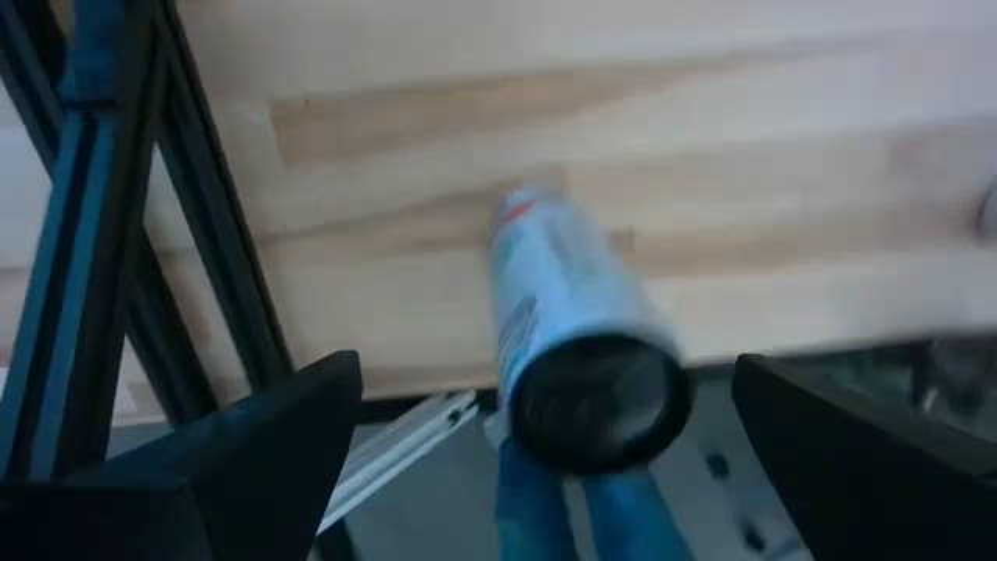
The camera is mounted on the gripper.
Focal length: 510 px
Operator: Along the gripper's forward direction, how far do the fingertips have left to the slim can @ (577, 343)? Measure in millimeters. Digits only.
Robot: 39
Operator: pointing line of jaws within 30 mm of the slim can @ (577, 343)
(yes/no)
Robot: yes
